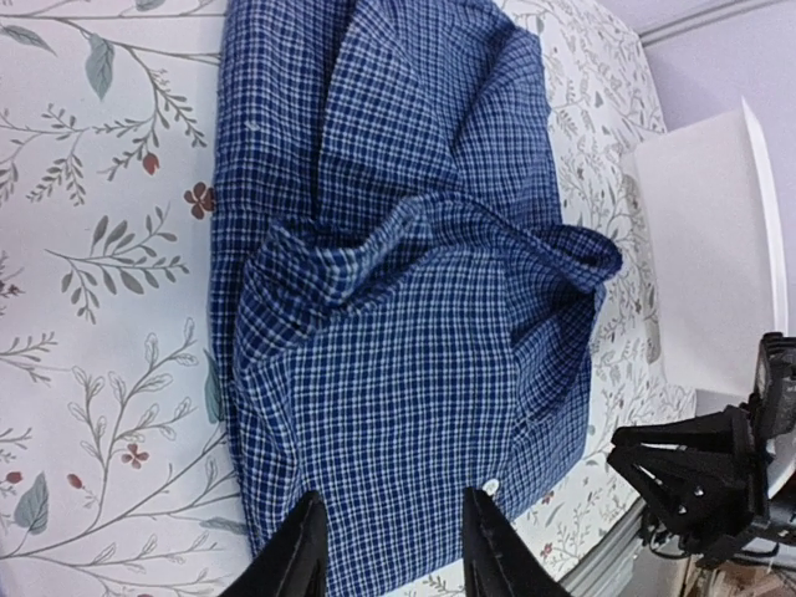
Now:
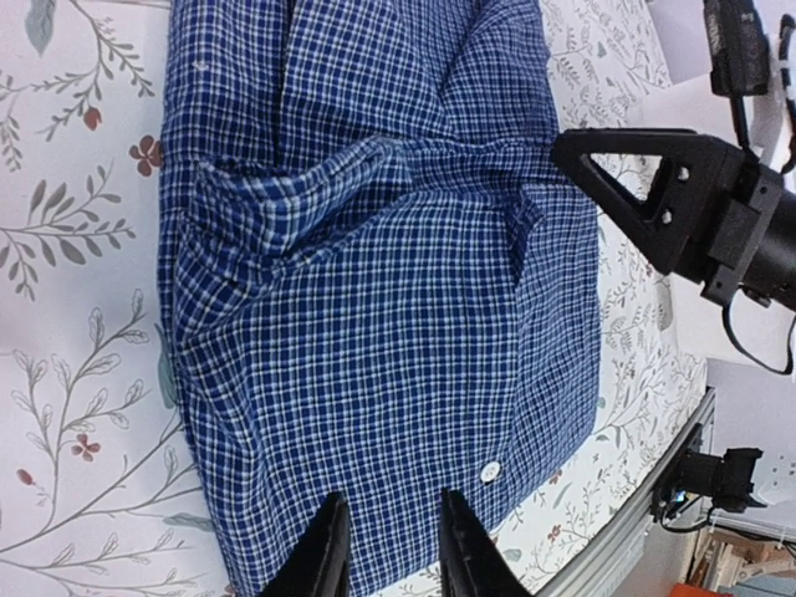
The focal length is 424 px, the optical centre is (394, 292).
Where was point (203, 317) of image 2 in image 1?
[267, 351]
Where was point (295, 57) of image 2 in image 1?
[331, 120]
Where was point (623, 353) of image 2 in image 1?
[613, 385]
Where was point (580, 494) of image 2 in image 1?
[570, 515]
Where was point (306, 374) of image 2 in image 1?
[339, 397]
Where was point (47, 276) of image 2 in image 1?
[108, 303]
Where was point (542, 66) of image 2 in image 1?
[543, 123]
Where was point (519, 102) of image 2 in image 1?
[521, 158]
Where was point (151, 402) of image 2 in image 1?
[196, 417]
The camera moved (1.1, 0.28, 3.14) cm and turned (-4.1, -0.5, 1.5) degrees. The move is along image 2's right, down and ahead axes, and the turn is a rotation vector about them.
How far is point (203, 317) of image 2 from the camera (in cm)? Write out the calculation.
Match in image 1: (267, 351)
Lens distortion: too large to triangulate
Depth ≈ 11.0 cm
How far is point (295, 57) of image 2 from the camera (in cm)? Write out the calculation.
Match in image 1: (331, 120)
Lens distortion: too large to triangulate
Depth ≈ 16.2 cm
